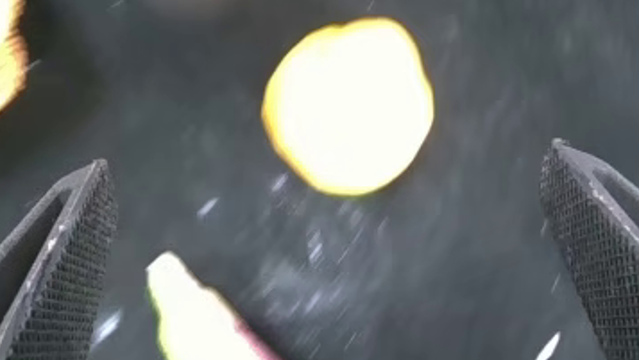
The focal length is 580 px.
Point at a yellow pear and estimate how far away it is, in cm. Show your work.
Location: (349, 101)
Edge pixels: (321, 28), (375, 190)
Apparent span = √((375 - 321)² + (190 - 28)²) = 171 px
Physical span ≈ 7.4 cm
Depth = focal length × physical span / apparent span = 580 × 7.4 / 171 = 25.1 cm
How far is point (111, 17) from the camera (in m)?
0.260
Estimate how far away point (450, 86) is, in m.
0.317
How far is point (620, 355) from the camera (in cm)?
9.2
